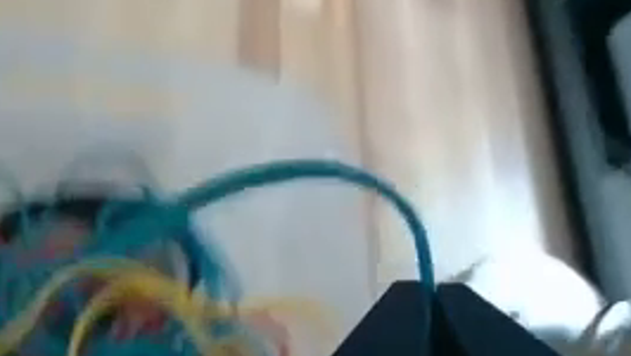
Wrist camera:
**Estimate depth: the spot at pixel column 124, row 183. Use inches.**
11.8 inches

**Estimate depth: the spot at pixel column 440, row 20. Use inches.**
18.2 inches

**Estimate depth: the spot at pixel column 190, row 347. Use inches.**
8.8 inches

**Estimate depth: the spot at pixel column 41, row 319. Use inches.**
8.7 inches

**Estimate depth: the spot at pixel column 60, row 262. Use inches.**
9.3 inches

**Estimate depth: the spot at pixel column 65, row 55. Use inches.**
12.3 inches

